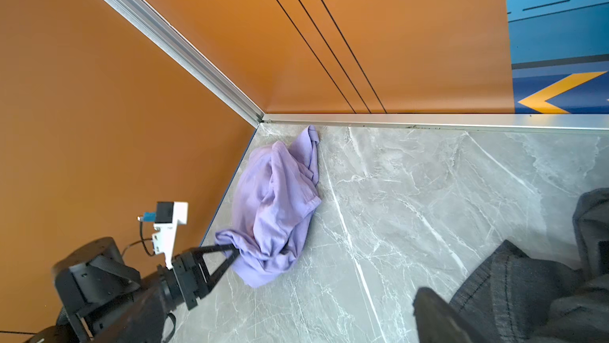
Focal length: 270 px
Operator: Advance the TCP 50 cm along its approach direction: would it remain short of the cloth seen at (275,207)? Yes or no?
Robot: No
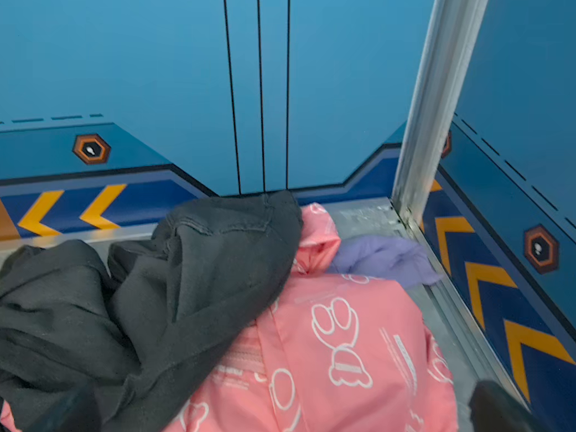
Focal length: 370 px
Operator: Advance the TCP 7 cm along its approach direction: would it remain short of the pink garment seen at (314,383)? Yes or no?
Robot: Yes
